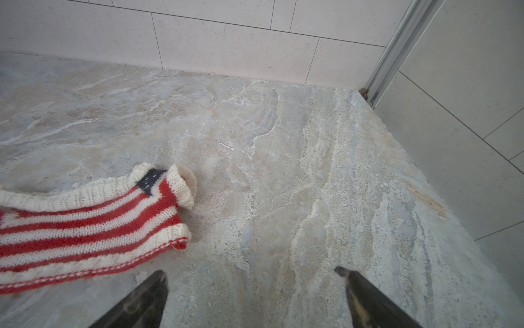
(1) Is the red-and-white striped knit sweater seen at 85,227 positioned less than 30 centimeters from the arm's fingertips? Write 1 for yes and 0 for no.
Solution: 1
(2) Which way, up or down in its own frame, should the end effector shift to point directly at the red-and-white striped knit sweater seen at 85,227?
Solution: down
